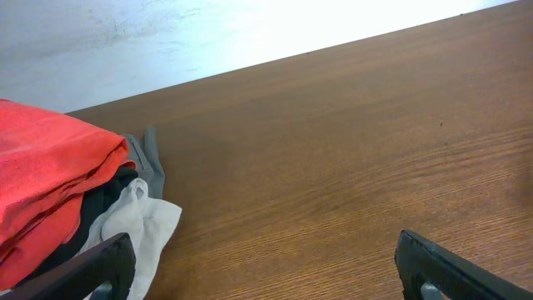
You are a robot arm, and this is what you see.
After going 20 cm forward, am I still short of the red cloth at (63, 155)? (Y/N) -> N
What side-to-side motion aligns the claw with the red cloth at (63, 155) in centimeters? Use signs: + is right. -> -13.8
